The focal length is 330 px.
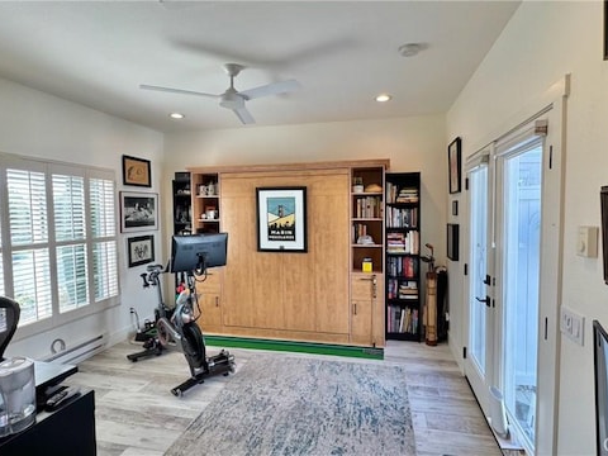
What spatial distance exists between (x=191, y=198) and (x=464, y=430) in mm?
3971

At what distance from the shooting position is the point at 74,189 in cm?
367

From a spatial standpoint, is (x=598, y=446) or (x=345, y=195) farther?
(x=345, y=195)

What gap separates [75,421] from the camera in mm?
1551

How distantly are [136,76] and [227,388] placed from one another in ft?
9.48

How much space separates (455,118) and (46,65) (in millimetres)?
3794

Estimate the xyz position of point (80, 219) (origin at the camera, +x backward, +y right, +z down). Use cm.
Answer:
(-374, -243, -9)

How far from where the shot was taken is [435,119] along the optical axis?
416cm

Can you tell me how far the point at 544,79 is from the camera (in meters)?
1.58

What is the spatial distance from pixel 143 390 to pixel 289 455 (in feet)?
5.29

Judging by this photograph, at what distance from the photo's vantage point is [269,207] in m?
4.24

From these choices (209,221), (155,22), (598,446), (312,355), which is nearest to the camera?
(598,446)

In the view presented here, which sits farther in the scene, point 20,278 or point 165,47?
point 20,278

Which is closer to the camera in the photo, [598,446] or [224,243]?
[598,446]

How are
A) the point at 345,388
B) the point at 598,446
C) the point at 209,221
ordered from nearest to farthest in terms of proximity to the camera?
the point at 598,446
the point at 345,388
the point at 209,221

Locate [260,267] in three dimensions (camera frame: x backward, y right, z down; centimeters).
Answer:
(-430, -55, 51)

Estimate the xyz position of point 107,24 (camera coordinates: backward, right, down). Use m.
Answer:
(-2.11, -1.21, -1.25)

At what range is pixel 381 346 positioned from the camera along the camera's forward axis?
3.94 meters

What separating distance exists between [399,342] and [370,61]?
10.4 feet

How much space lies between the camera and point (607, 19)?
3.60 ft

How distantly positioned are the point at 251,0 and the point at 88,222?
3131 millimetres

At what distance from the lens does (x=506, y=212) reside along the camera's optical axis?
84.8 inches

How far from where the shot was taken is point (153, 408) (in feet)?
9.26
